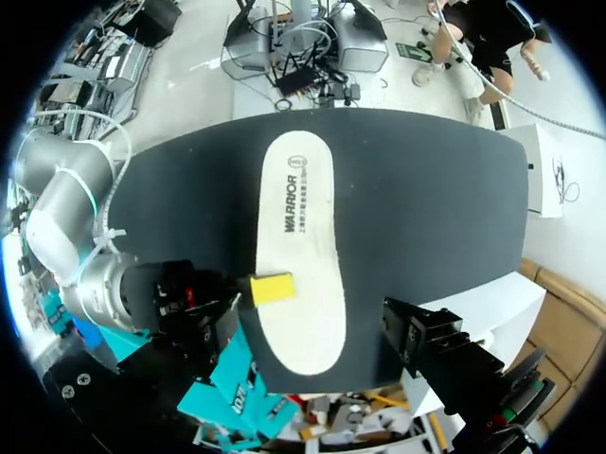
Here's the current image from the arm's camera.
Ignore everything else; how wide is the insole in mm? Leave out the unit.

74

